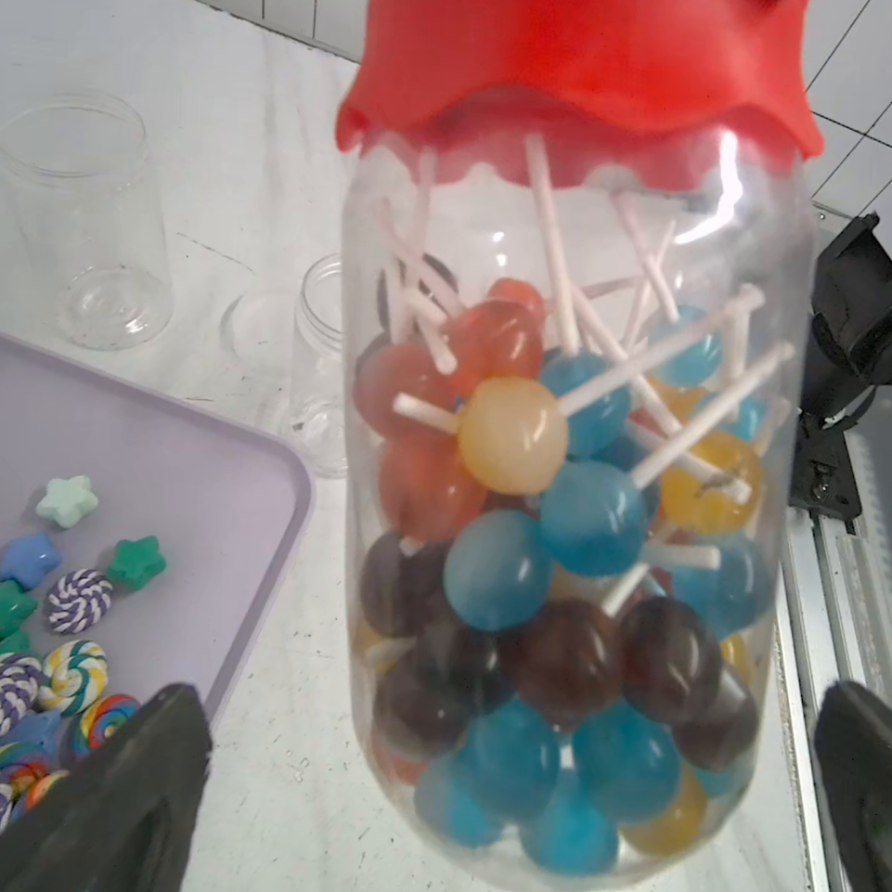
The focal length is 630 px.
Which vertical edge of the frame is not the closest one to the lavender tray @ column 156, row 417, right or left?
right
After spinning the image half a turn, is the lavender tray @ column 156, row 417 on the left-hand side?
no
